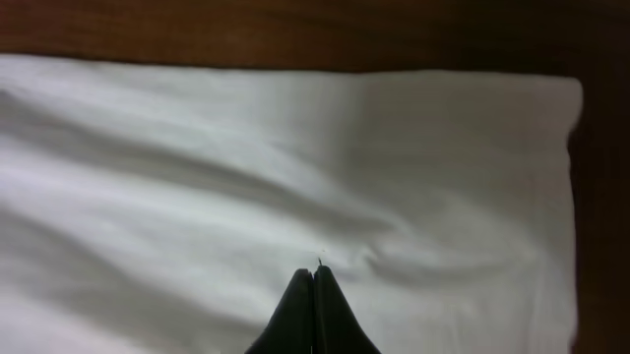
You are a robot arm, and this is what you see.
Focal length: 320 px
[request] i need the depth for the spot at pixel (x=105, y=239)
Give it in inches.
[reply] 6.3 inches
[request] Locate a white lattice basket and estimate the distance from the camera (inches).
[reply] can't see any white lattice basket
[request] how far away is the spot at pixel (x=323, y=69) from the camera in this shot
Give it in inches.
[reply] 6.1 inches
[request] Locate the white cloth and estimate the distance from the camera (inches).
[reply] (x=246, y=147), 6.2 inches
